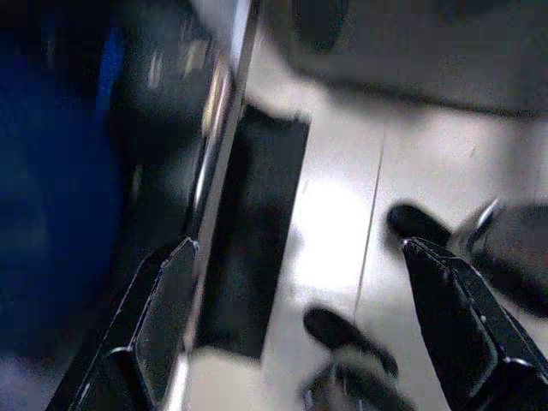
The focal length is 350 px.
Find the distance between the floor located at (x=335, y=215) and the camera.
69.5 centimeters.
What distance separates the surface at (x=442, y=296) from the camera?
8.8 centimeters.
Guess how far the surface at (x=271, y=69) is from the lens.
71.7 centimeters.
